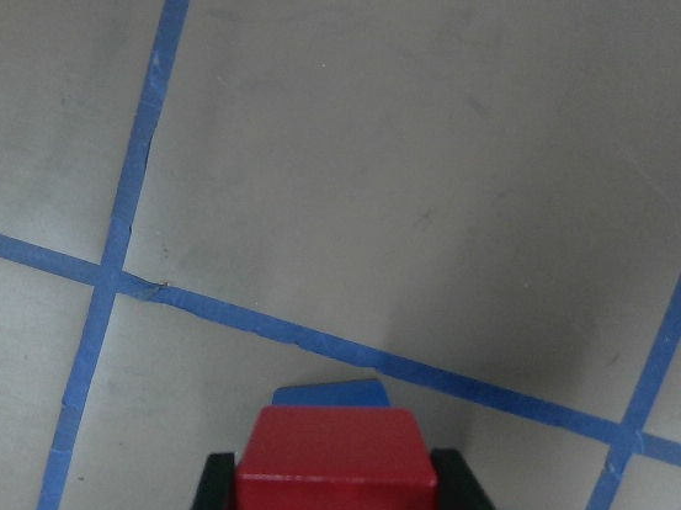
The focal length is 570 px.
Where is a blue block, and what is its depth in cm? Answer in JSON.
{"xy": [326, 393], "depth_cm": 24.3}
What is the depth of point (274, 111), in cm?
23.8
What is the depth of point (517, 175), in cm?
23.6
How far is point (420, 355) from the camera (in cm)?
24.8
